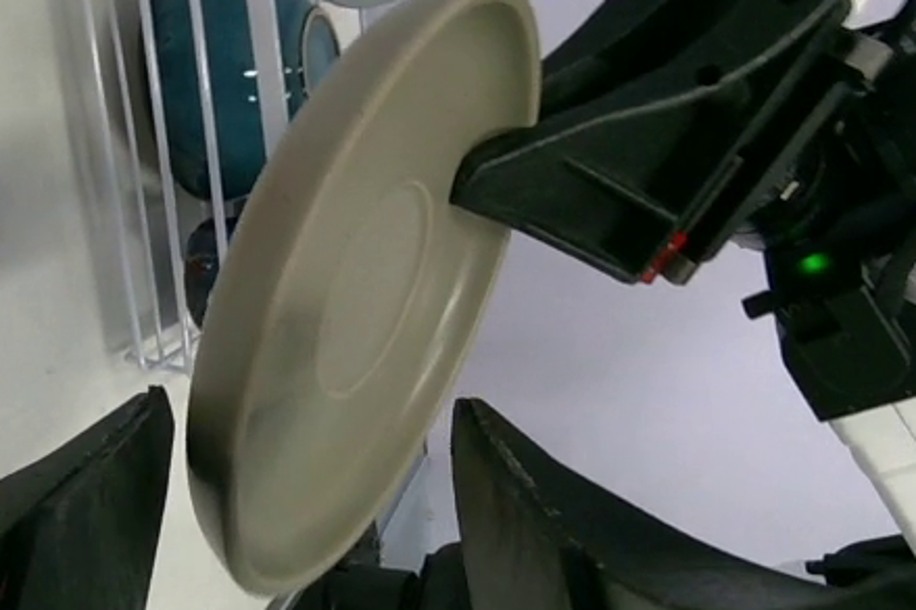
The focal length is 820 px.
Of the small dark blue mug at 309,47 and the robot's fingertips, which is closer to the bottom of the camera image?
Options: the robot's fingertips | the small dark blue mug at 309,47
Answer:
the robot's fingertips
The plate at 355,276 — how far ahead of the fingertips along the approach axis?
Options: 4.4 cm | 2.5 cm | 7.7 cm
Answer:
4.4 cm
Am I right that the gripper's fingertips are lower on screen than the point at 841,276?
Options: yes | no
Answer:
yes
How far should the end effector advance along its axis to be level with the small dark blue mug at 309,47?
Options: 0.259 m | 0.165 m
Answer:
0.259 m
